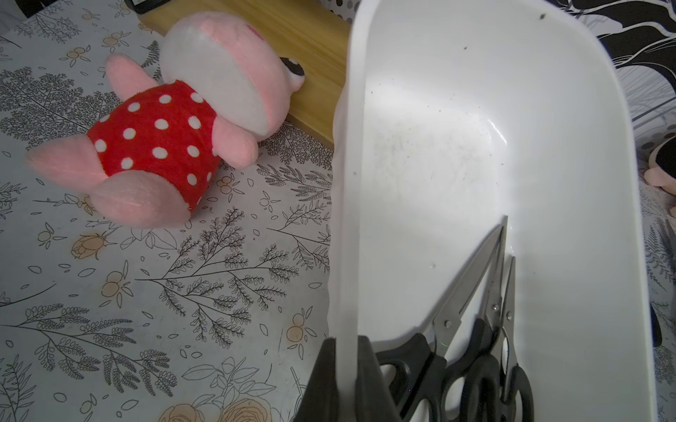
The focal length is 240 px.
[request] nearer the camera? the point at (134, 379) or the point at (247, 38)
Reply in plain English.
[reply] Should be the point at (134, 379).
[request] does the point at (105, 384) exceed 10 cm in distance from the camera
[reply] yes
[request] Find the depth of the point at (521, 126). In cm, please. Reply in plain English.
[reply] Looks like 16.0 cm.
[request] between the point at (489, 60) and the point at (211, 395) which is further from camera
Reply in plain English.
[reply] The point at (211, 395) is farther.
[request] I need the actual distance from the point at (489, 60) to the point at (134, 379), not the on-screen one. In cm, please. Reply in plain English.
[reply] The distance is about 28.9 cm.
